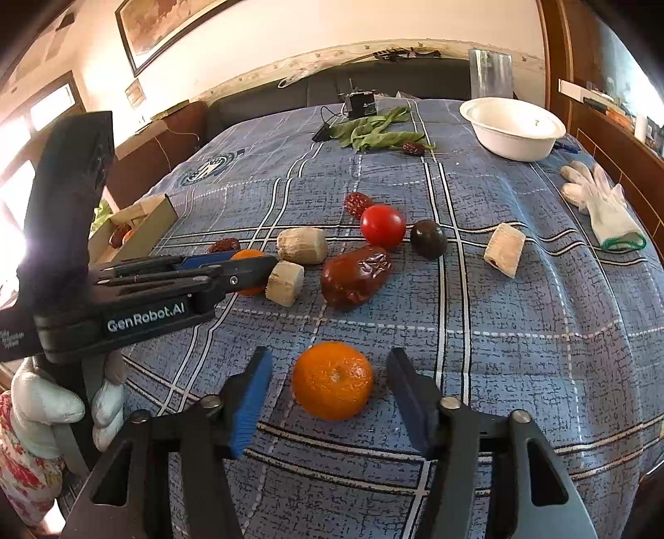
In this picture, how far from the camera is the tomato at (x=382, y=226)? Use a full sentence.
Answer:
The tomato at (x=382, y=226) appears at a camera distance of 16 centimeters.
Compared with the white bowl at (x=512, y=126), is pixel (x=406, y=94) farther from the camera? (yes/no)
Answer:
Yes
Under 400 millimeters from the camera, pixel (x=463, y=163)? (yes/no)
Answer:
Yes
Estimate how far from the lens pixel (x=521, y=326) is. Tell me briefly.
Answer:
Pixel (x=521, y=326) has a depth from the camera of 12 centimeters.
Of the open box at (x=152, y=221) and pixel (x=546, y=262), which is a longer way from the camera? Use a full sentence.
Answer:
Between the open box at (x=152, y=221) and pixel (x=546, y=262), the more distant from the lens is the open box at (x=152, y=221).
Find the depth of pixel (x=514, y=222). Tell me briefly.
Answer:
Measured from the camera, pixel (x=514, y=222) is 15 centimeters away.
